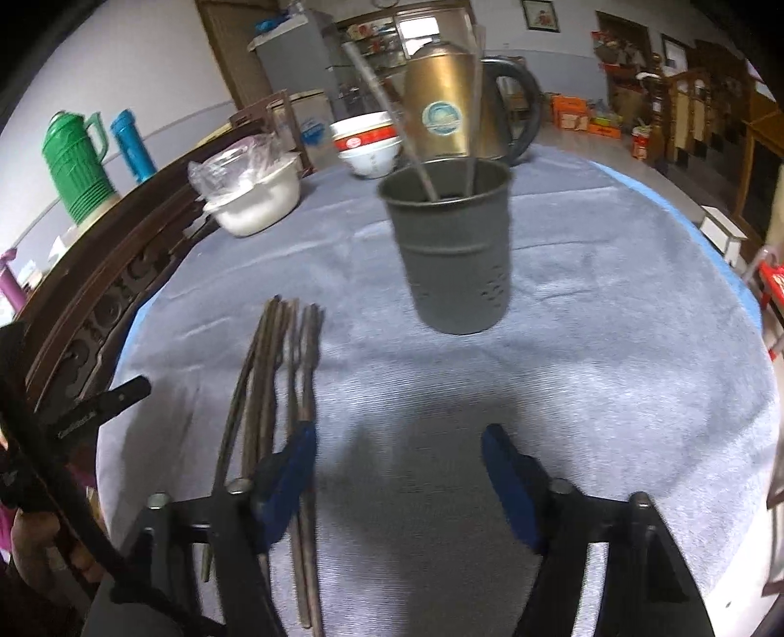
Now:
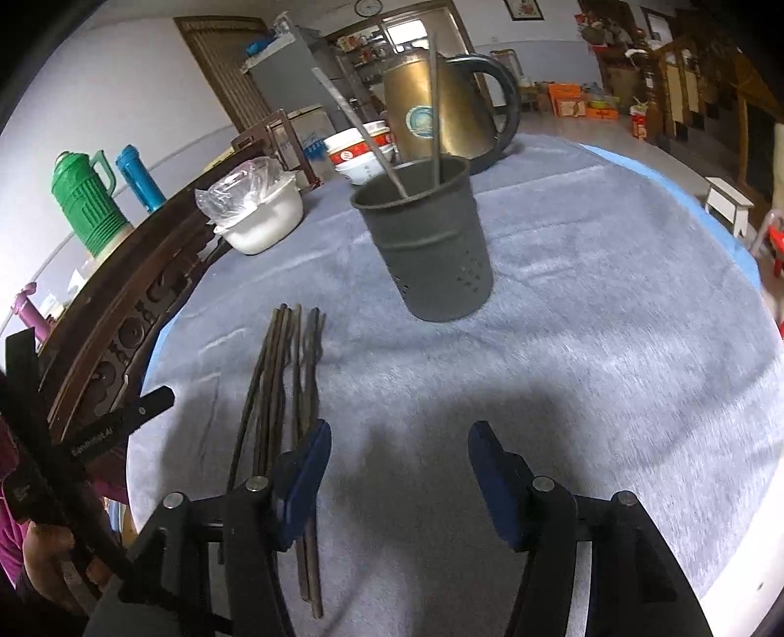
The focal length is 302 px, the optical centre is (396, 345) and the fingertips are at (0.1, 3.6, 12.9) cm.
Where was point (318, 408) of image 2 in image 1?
[316, 418]
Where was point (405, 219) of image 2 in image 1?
[434, 222]
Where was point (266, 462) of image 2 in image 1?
[255, 467]
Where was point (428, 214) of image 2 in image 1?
[460, 221]
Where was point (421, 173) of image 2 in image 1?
[453, 175]
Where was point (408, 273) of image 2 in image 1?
[431, 280]
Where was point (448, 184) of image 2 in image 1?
[487, 193]
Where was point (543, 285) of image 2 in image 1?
[562, 306]
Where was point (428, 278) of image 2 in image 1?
[451, 288]
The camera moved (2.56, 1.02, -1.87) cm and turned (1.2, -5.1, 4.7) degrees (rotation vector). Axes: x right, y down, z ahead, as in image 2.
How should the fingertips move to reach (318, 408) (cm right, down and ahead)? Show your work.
Same point in image 1: (316, 418)
Lens distortion: small
Corrected for the turn = (316, 418) rotated by (-1.2, 5.1, -4.7) degrees = (350, 428)
Parallax in x = 350 - 318 = 32 px
Pixels from centre = 350 - 396 = -46 px
Depth = (focal length * move right - pixels from centre * move ahead) / parallax = (302 * 2.56 - (-46) * (-1.87)) / 32 = (773.12 - 86.02) / 32 = 687.1 / 32 = 21.5 cm
Right of the camera ≈ -5.8 cm
Down from the camera ≈ 4.7 cm
From the fingertips = (right, down, depth) - fingertips = (-5.8, 4.7, 21.5) - (0.1, 3.6, 12.9) = (-5.9, 1.1, 8.6) cm
Is that point where the fingertips would close? no
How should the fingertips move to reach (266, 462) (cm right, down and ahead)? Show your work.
Same point in image 1: (255, 467)
Lens distortion: significant, but it mostly cancels in the depth
Corrected for the turn = (255, 467) rotated by (-1.2, 5.1, -4.7) degrees = (296, 480)
Parallax in x = 296 - 266 = 30 px
Pixels from centre = 296 - 396 = -100 px
Depth = (focal length * move right - pixels from centre * move ahead) / parallax = (302 * 2.56 - (-100) * (-1.87)) / 30 = (773.12 - 187) / 30 = 586.12 / 30 = 19.5 cm
Right of the camera ≈ -9.5 cm
Down from the camera ≈ 8.5 cm
From the fingertips = (right, down, depth) - fingertips = (-9.5, 8.5, 19.5) - (0.1, 3.6, 12.9) = (-9.6, 4.9, 6.6) cm
Is that point where the fingertips would close? no
